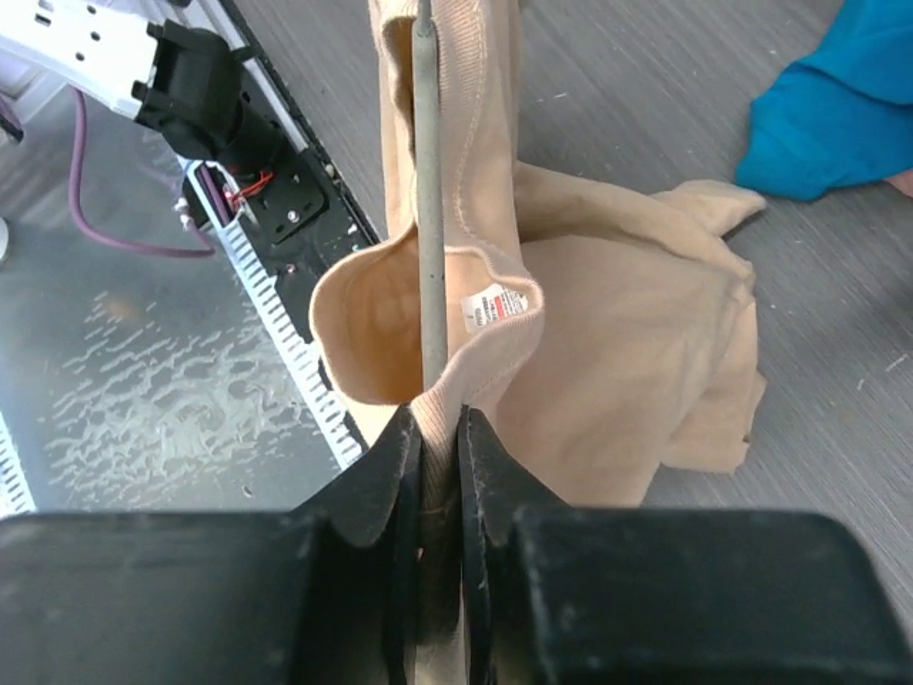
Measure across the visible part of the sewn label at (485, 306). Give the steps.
Real size ≈ 1.7 cm
Opposite edges: (463, 316), (520, 293)
Size in the image = √((520 − 463)² + (316 − 293)²) = 61 px
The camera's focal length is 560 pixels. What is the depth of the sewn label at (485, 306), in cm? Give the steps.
Depth = focal length × real size / size in the image = 560 × 1.7 / 61 = 15.6 cm
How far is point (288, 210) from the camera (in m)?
0.53
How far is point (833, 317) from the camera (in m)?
0.40
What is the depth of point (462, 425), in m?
0.12
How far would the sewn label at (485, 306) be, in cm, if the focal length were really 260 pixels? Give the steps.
Depth = focal length × real size / size in the image = 260 × 1.7 / 61 = 7.2 cm
